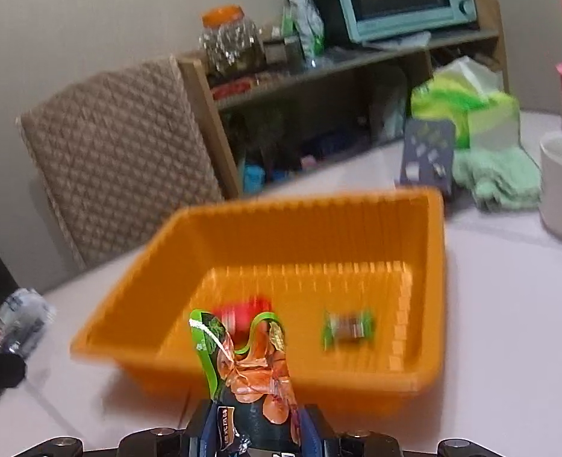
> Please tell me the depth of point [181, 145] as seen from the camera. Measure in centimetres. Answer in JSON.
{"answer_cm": 112.5}
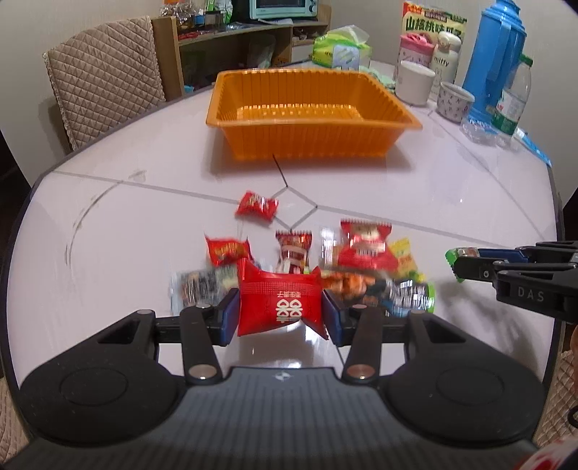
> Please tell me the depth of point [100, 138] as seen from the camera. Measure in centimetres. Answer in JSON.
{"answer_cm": 40.0}
